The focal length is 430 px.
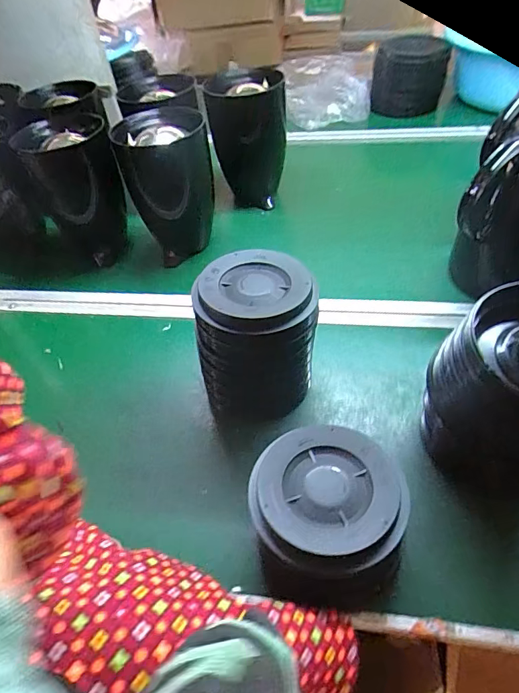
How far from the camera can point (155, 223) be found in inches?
27.83

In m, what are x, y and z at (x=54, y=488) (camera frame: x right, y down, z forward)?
(-0.093, 0.064, 0.197)

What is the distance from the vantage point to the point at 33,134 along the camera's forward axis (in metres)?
0.636

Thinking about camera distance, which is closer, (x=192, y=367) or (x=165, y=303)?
(x=192, y=367)

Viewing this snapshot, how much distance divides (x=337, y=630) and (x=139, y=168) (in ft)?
1.965

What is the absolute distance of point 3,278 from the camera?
681 mm

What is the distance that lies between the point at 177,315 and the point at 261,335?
25.2 centimetres

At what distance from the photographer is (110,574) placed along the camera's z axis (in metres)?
0.269

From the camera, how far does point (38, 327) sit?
2.018 feet

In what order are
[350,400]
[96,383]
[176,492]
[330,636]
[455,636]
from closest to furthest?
[330,636]
[455,636]
[176,492]
[350,400]
[96,383]

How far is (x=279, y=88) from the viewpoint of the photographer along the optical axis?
0.692 meters

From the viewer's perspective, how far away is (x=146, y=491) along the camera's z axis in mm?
437

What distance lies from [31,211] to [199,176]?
283mm

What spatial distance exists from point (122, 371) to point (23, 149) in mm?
342

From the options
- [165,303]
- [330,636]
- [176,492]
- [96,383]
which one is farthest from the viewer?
[165,303]

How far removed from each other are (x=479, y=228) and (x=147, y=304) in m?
0.450

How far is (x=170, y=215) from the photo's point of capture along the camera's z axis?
691mm

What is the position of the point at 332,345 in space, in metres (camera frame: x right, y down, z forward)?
(0.092, -0.001, 0.547)

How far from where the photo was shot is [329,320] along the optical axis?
0.575 m

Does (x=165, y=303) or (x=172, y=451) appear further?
(x=165, y=303)

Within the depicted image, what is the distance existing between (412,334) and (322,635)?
0.361m

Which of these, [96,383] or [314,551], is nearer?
[314,551]

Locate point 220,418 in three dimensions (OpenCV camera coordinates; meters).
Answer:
(-0.044, 0.081, 0.491)
